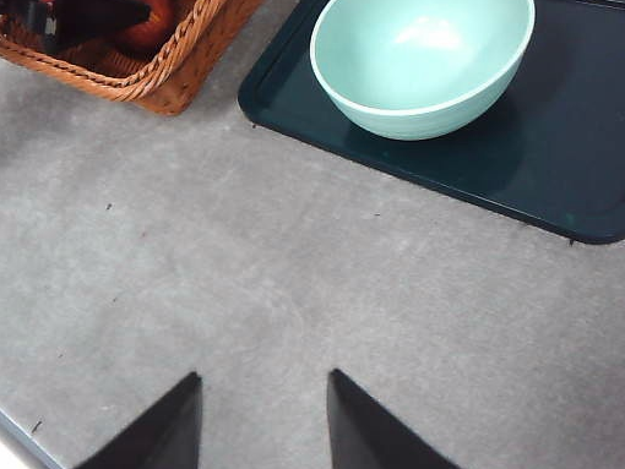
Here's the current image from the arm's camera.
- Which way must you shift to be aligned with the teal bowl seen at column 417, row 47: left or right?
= right
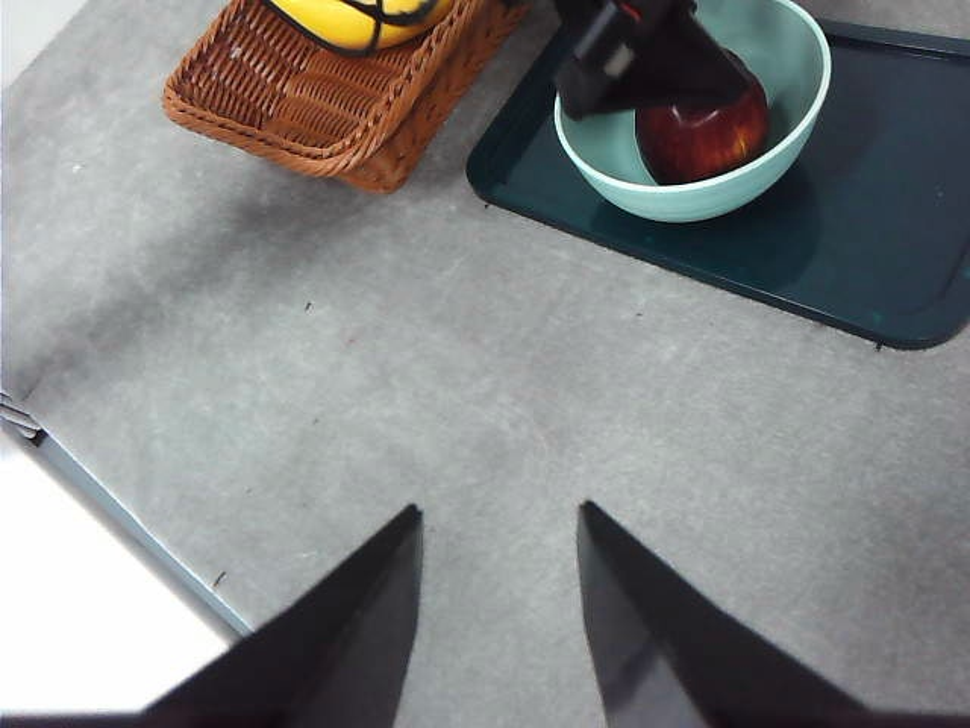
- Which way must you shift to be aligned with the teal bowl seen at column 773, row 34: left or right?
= right
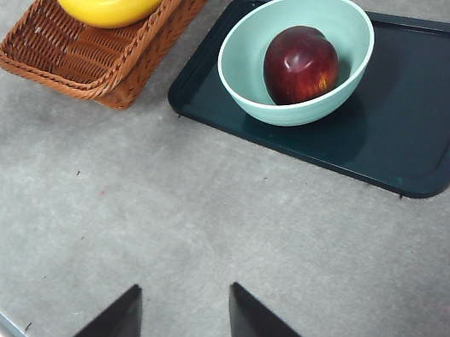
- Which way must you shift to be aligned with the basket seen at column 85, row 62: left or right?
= left
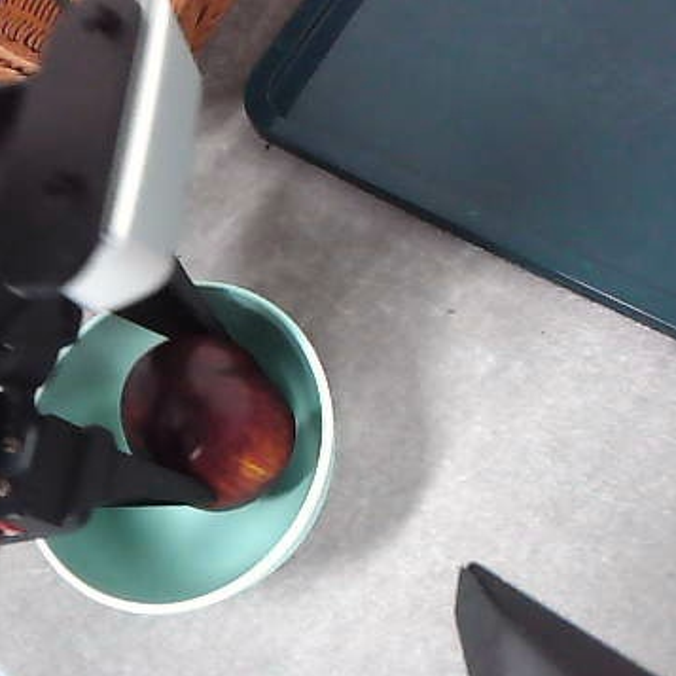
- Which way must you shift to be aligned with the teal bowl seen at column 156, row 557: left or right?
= left
